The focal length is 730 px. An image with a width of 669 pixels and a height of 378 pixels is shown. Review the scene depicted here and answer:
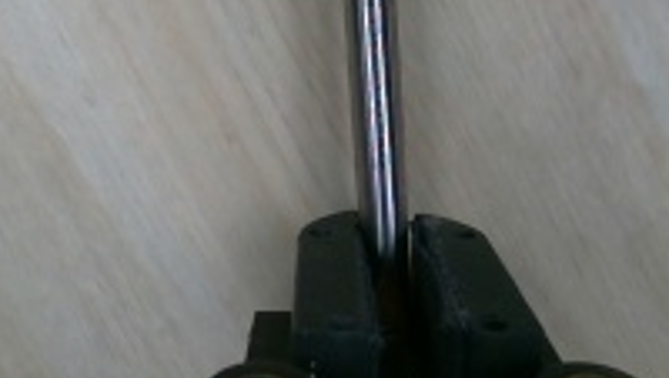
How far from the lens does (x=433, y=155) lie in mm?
114

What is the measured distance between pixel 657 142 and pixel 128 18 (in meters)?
0.08

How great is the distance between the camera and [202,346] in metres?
0.11

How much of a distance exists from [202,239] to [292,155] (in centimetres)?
1.9

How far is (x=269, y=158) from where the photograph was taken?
0.368ft

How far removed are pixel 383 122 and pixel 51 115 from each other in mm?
52

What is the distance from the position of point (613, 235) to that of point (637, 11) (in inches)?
1.37

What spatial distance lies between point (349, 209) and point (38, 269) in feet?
0.16

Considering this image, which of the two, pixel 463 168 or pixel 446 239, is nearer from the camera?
pixel 446 239

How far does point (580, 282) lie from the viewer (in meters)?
0.12

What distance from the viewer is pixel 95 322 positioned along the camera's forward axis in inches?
4.44

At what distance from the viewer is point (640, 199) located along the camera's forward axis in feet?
0.38

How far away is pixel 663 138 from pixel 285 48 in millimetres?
61

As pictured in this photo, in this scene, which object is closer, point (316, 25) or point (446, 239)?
point (446, 239)

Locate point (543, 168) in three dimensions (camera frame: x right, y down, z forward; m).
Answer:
(0.033, -0.003, 0.115)

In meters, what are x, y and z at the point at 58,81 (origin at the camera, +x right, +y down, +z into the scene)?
(-0.041, -0.016, 0.109)

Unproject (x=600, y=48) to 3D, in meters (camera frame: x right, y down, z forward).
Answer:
(0.041, -0.021, 0.114)

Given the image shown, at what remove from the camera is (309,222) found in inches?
4.23

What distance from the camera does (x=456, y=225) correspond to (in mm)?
90

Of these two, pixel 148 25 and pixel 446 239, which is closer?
pixel 446 239

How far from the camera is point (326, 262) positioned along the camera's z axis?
0.08m
